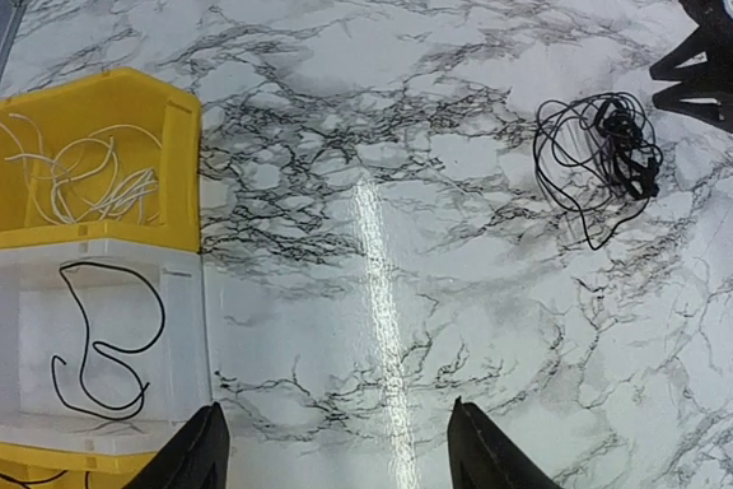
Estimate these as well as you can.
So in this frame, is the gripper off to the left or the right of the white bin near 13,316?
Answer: right
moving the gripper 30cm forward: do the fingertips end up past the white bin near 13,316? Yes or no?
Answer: yes
